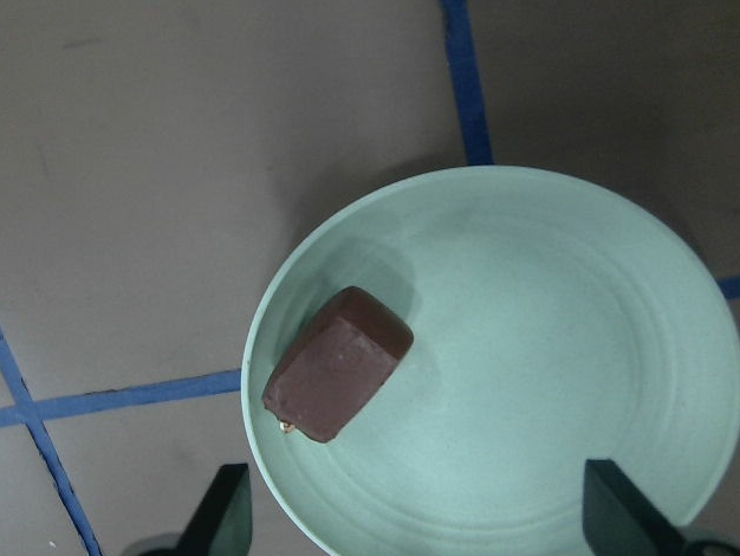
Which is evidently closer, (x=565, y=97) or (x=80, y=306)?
(x=565, y=97)

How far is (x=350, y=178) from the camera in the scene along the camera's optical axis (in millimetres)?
223

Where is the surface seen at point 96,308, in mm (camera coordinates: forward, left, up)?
(253, 126, -14)

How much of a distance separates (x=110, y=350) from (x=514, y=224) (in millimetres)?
194

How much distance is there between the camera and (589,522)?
0.143m

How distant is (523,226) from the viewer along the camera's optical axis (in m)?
0.217

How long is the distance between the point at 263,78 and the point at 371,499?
7.68 inches

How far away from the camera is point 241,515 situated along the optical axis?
13.7cm

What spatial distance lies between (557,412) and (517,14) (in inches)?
6.47

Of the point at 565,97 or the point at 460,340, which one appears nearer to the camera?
the point at 565,97

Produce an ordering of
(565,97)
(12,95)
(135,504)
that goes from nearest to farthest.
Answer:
(565,97) → (12,95) → (135,504)

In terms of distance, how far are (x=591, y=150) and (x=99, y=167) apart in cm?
20.1

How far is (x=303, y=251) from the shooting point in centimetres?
20.7

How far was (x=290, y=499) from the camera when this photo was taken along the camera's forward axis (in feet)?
0.808

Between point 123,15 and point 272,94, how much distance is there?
65mm

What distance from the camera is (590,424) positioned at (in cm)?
24.2

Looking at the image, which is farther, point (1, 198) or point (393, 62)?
point (1, 198)

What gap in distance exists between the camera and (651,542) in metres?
0.110

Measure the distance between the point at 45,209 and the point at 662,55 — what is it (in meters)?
0.258

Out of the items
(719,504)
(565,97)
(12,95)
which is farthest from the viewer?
(719,504)

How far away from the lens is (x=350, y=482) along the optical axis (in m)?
0.260

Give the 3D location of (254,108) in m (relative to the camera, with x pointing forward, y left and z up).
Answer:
(0.218, 0.046, 0.068)

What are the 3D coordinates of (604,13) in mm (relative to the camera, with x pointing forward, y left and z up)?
(196, -85, 95)
